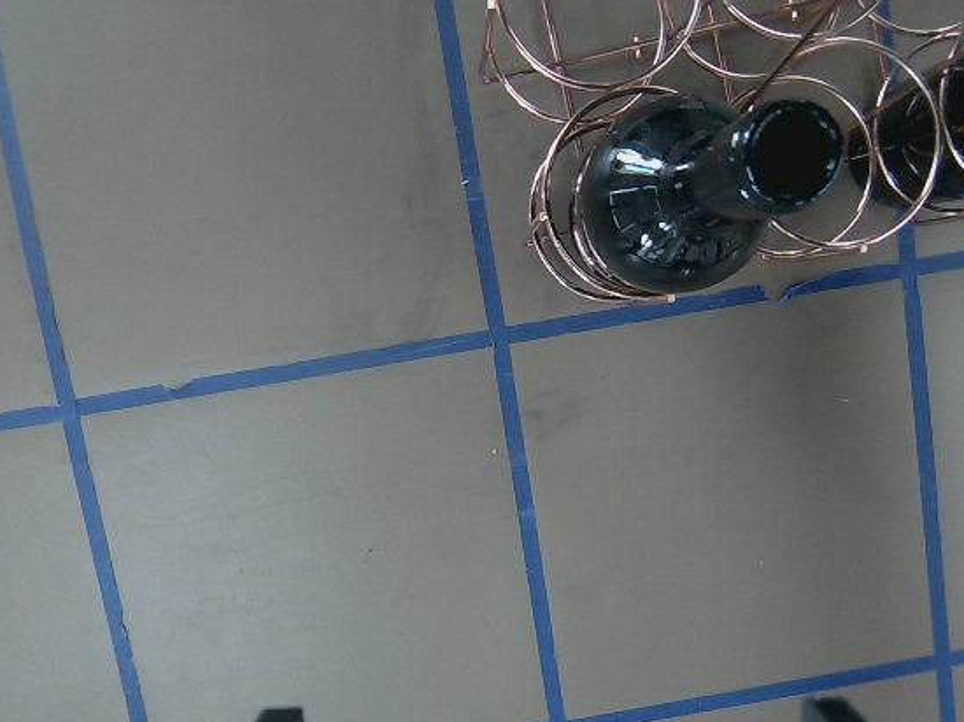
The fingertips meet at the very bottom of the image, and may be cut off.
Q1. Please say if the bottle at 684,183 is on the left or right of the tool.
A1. right

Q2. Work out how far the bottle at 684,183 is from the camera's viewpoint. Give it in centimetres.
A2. 26.4

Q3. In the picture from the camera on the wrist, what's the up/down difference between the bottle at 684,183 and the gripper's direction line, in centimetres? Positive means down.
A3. -12.6

